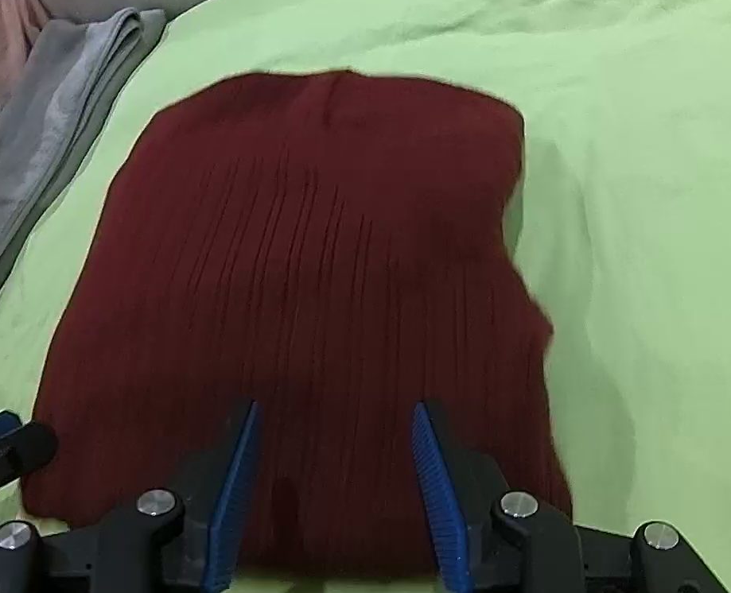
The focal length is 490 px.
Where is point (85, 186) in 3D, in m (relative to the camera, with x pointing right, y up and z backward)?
(-0.297, 0.117, -0.451)

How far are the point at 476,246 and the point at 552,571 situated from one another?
118mm

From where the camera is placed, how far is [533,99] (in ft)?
0.833

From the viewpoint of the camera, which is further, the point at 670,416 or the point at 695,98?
the point at 695,98

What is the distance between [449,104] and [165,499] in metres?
0.219

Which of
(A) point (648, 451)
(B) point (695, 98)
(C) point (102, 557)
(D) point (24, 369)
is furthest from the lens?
(D) point (24, 369)

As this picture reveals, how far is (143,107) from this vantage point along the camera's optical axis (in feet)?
1.528

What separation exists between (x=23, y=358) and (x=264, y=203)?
0.940 ft

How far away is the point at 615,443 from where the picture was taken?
14.1cm

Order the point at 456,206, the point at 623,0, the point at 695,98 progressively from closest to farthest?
the point at 456,206, the point at 695,98, the point at 623,0

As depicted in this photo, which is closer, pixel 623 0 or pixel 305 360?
pixel 305 360

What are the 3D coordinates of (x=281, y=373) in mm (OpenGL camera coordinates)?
(-27, -25, -157)

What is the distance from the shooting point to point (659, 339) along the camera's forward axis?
0.151 m

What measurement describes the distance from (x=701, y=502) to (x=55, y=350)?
0.259 meters

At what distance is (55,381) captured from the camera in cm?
18.1

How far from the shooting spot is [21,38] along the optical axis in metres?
0.567

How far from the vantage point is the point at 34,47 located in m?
0.571

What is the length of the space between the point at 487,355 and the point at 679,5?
0.283 metres

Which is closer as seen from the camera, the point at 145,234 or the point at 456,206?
the point at 456,206

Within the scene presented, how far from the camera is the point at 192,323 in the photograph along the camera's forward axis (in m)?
0.168

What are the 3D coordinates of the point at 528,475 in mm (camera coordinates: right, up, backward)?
(44, -48, -121)

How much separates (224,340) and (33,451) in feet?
0.328

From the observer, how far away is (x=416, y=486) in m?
0.135
